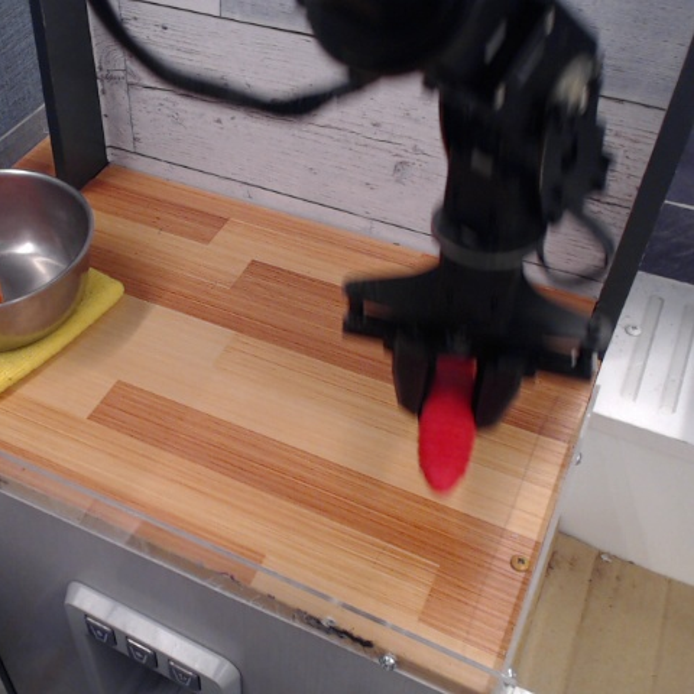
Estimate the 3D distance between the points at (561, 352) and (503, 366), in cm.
2.5
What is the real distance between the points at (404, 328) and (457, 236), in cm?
6.1
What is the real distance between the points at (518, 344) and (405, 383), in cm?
5.1
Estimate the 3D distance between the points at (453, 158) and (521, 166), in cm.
2.4
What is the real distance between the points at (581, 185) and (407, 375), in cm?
11.1
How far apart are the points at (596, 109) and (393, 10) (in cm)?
11.1
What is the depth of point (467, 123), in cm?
30.8
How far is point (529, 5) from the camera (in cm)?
22.8
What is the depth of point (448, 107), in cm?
29.4
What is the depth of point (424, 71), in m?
0.221
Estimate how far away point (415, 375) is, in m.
0.374
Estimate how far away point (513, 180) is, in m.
0.284
